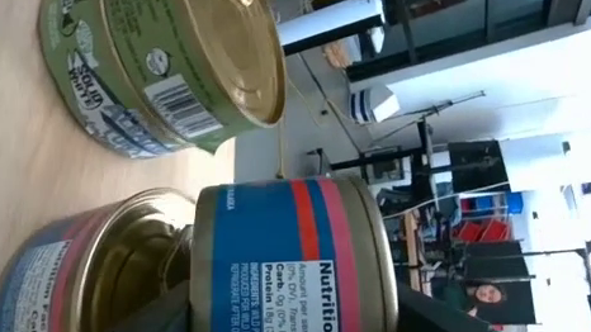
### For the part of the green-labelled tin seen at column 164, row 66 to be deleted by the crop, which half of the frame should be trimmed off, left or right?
left

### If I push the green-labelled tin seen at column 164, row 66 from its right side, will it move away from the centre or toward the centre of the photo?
away from the centre

